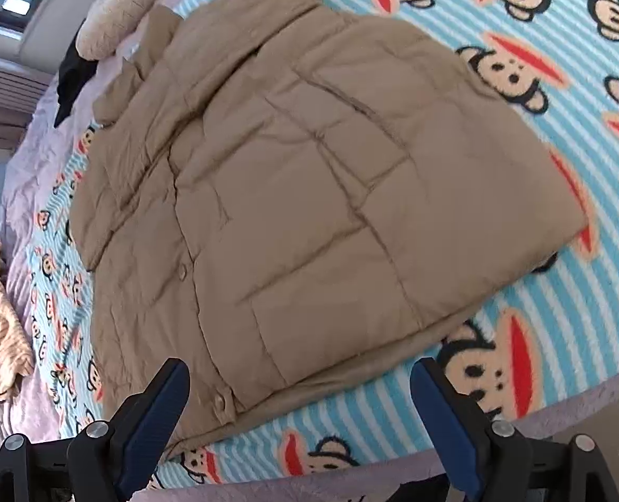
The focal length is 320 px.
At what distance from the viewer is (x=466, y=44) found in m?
0.204

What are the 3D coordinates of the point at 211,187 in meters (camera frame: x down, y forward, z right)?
(-0.058, 0.279, -0.088)

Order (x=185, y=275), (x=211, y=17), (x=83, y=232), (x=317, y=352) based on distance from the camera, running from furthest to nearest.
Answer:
(x=83, y=232) → (x=211, y=17) → (x=185, y=275) → (x=317, y=352)

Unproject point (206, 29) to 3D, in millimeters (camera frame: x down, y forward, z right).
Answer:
(-287, 325, -127)

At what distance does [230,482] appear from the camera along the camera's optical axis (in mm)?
249

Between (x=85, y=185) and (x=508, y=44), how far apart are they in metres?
0.619

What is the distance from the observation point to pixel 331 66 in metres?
0.238

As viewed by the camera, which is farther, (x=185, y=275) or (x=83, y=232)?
(x=83, y=232)

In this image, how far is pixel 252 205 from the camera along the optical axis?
245 mm

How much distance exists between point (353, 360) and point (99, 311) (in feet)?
1.307

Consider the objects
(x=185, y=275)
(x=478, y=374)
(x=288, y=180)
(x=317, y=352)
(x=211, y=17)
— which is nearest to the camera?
(x=478, y=374)

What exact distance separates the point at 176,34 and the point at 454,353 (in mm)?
524

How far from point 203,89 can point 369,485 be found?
16.65 inches

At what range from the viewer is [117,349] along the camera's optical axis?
1.179ft

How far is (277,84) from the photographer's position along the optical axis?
0.875 ft

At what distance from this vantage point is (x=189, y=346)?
25.3 centimetres

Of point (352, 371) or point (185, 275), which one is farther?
point (185, 275)

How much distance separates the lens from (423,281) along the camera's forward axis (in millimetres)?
175

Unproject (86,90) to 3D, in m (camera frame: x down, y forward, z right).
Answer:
(-0.496, 0.702, -0.651)

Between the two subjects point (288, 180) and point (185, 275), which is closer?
point (288, 180)

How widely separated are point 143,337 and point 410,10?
0.436 metres

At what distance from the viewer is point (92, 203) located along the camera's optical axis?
44.6cm

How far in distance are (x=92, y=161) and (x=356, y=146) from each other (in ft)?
1.616
